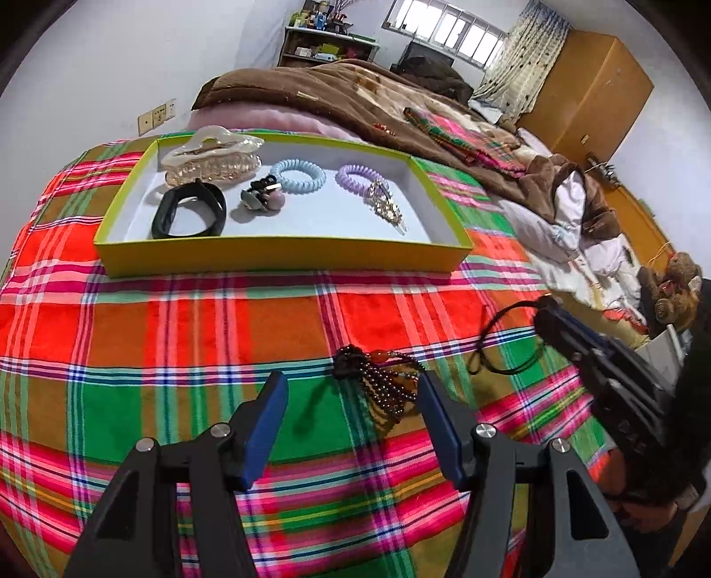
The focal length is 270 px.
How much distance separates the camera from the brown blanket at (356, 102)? The image puts the brown blanket at (356, 102) at a depth of 48.4 cm.
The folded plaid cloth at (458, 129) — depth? From the lens, the folded plaid cloth at (458, 129) is about 73.2 cm away.
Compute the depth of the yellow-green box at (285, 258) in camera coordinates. The distance from the camera to the yellow-green box at (285, 258) is 16.6 cm.
